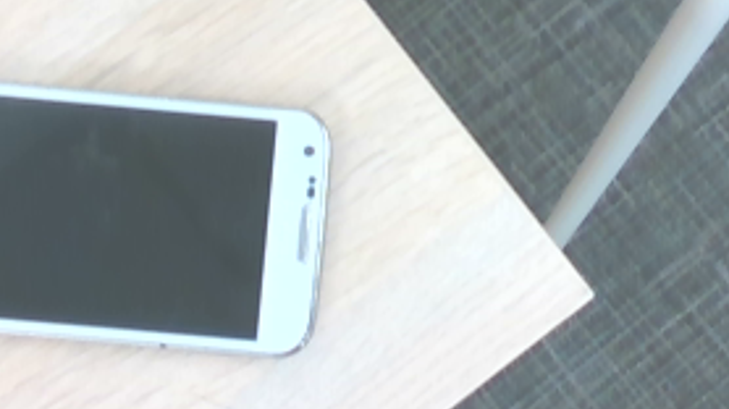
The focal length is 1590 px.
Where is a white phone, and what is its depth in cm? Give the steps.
Location: (85, 211)
Edge pixels: (73, 336), (96, 93)
Span in the image = √((96 - 73)² + (336 - 93)²) = 244 px
Physical span ≈ 6.7 cm
Distance = focal length · physical span / span in the image = 1590 · 6.7 / 244 = 43.7 cm
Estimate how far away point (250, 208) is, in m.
0.44
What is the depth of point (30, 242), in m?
0.44
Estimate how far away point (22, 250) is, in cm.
43.6
